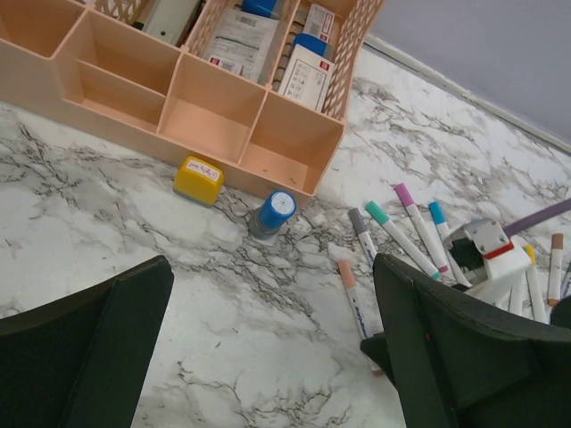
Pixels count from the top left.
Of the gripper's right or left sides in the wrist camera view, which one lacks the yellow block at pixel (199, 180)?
right
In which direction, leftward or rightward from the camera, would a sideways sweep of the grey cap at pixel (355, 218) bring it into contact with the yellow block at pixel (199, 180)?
leftward
